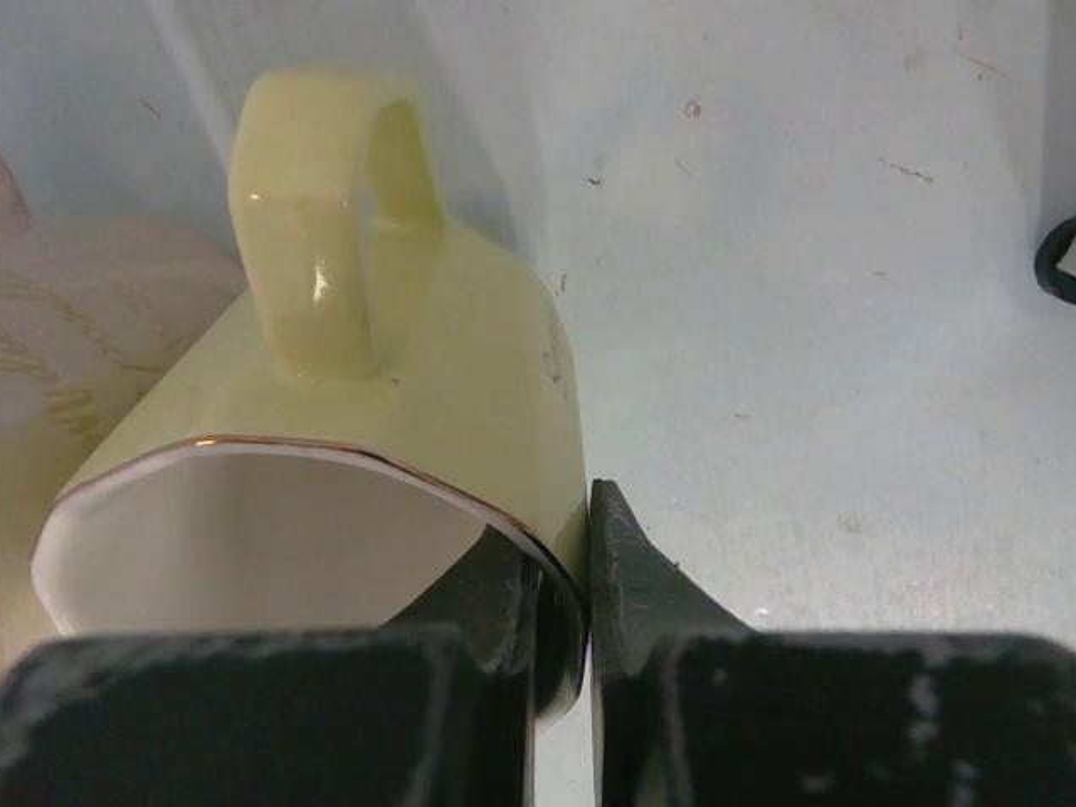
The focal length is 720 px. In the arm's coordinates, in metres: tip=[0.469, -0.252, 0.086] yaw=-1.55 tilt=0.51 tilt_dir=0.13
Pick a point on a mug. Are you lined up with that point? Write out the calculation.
Mug: pixel (32, 320)
Where the gripper would land: (592, 380)
Offset right in the image ≈ -0.103 m
Offset up in the image ≈ 0.037 m
Image right, in the arm's axes = (cos(yaw), sin(yaw)) = (cos(-1.55), sin(-1.55)) = (0.021, -1.000)
Image up, in the arm's axes = (-sin(yaw), cos(yaw)) = (1.000, 0.021)
Move = offset right × image right + offset up × image up = -0.103 × (0.021, -1.000) + 0.037 × (1.000, 0.021) = (0.035, 0.104) m
New position = tip + move = (0.469, -0.252) + (0.035, 0.104) = (0.504, -0.148) m
Distance to move = √(0.035² + 0.104²) = 0.110 m
Lined up (within 0.02 m)? 0.110 ≥ 0.02, so no
